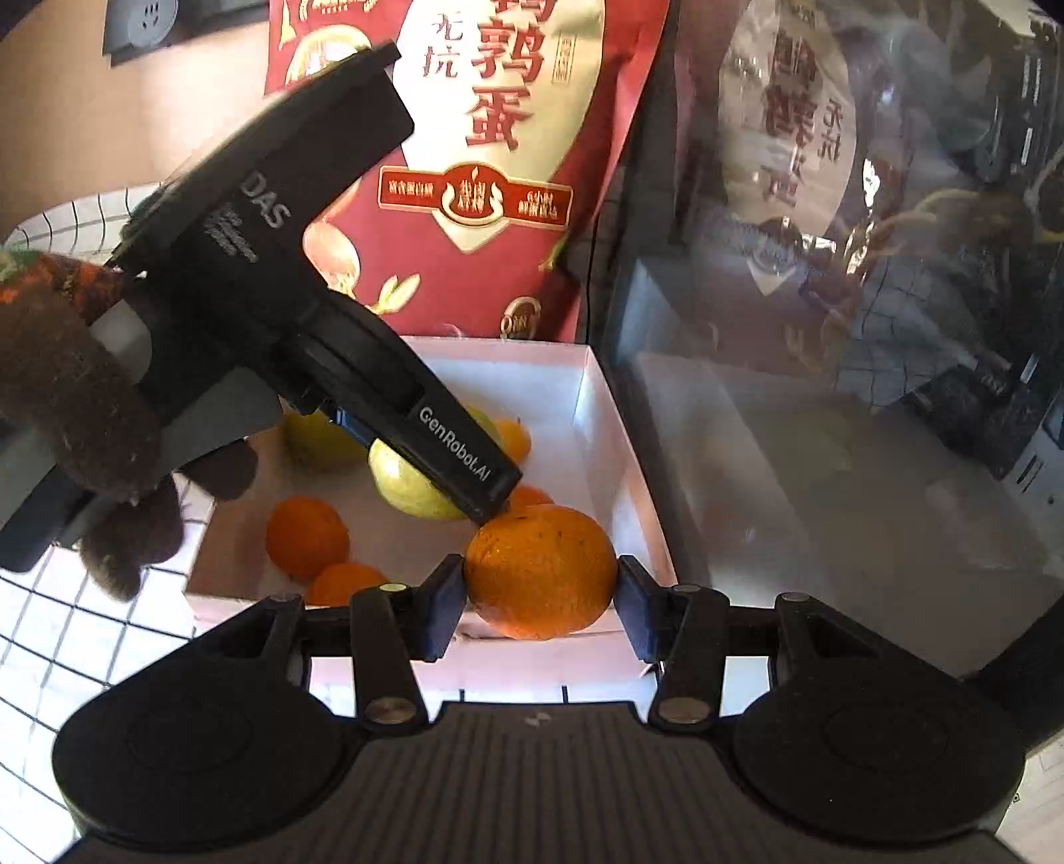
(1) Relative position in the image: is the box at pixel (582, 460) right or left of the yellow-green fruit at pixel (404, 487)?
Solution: Right
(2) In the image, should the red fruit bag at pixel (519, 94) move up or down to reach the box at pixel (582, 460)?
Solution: Down
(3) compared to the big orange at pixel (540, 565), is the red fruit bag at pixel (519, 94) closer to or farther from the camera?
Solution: Farther
